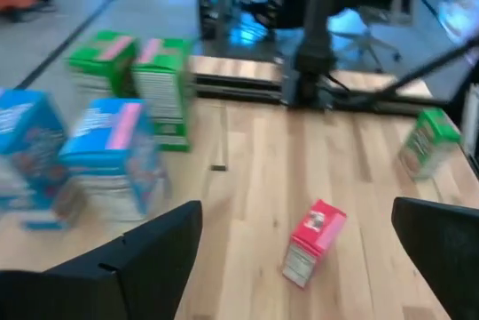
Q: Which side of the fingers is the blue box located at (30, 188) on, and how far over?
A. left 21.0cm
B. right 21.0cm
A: A
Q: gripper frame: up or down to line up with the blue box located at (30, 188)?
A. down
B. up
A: A
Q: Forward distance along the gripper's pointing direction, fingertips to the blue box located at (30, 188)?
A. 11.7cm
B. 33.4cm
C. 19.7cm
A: A
